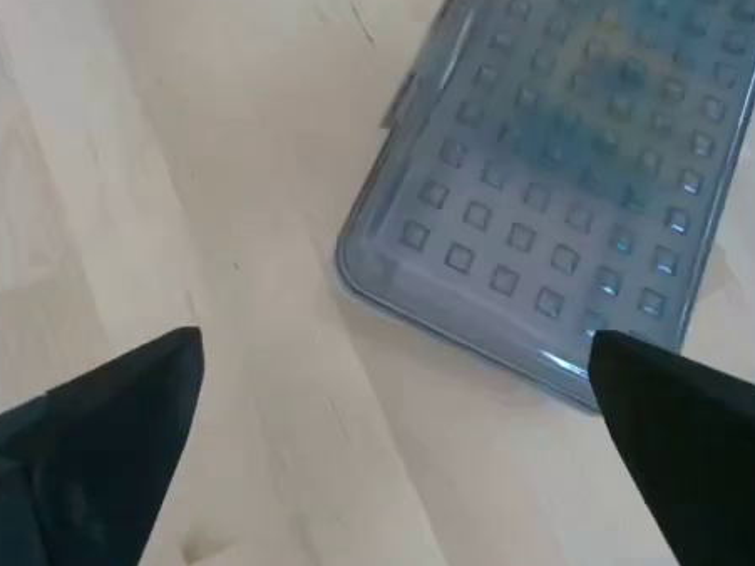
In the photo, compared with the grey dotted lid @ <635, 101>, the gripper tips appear lower.
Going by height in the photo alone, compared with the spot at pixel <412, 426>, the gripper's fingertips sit higher.
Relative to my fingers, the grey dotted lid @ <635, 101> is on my right.
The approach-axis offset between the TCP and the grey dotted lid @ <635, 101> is 122 mm.
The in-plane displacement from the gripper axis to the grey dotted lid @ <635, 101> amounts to 100 mm to the right and 44 mm up.
